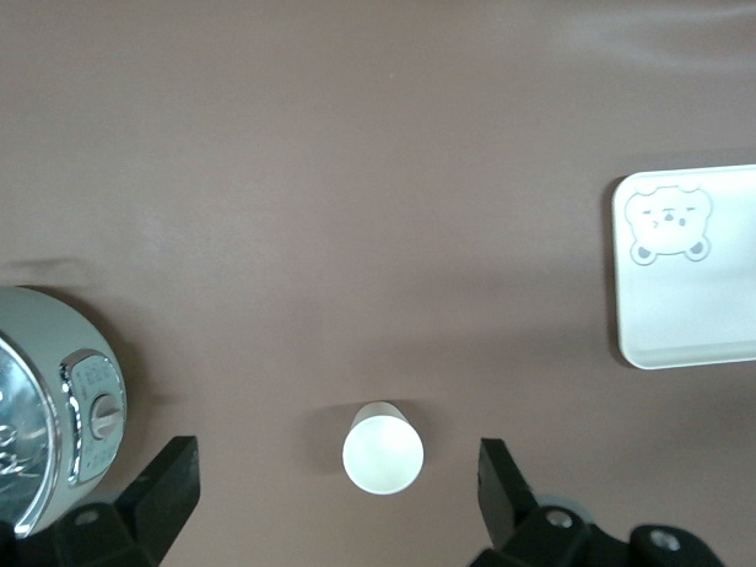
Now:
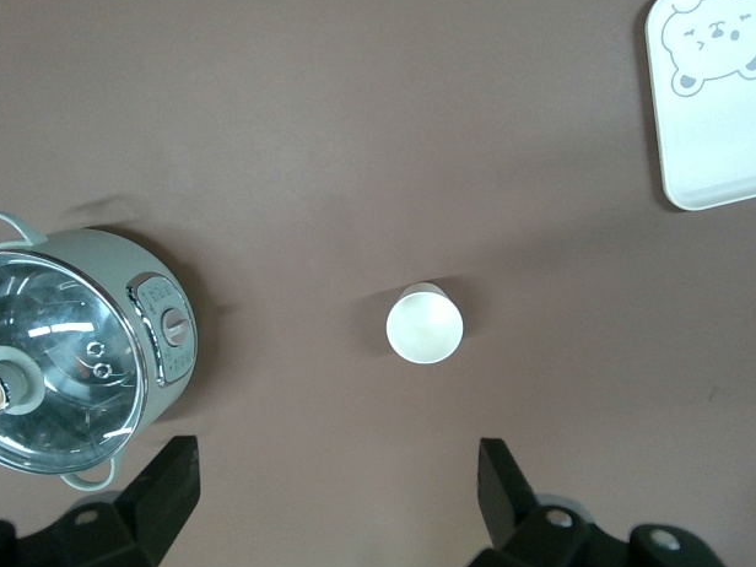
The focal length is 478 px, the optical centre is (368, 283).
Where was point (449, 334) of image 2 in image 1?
[408, 464]
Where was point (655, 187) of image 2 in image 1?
[612, 341]
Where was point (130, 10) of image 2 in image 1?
[137, 84]
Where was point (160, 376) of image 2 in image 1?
[73, 471]
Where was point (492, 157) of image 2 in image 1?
[467, 288]
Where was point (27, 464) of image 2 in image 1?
out of view
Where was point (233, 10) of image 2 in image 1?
[242, 106]
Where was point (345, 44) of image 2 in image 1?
[344, 159]
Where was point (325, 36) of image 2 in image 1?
[327, 147]
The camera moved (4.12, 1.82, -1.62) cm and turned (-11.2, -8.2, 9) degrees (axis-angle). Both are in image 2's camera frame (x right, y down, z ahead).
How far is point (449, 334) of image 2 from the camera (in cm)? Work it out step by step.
Match in image 1: (408, 464)
Lens distortion: small
Without the rotation = (408, 464) rotated by (11.2, 8.2, -9) degrees = (494, 353)
Disparity in x = 494 - 449 = 45 px
Pixels from centre = 494 - 368 = 126 px
Depth = (focal length * move right - pixels from centre * move ahead) / disparity = (478 * 4.12 - 126 * (-1.62)) / 45 = (1969.36 - (-204.12)) / 45 = 2173.48 / 45 = 48.3 cm
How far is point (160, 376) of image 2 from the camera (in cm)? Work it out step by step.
Match in image 1: (73, 471)
Lens distortion: small
Without the rotation = (73, 471) rotated by (11.2, 8.2, -9) degrees = (195, 394)
Disparity in x = 195 - 160 = 35 px
Pixels from centre = 195 - 368 = -173 px
Depth = (focal length * move right - pixels from centre * move ahead) / disparity = (478 * 4.12 - (-173) * (-1.62)) / 35 = (1969.36 - 280.26) / 35 = 1689.1 / 35 = 48.3 cm
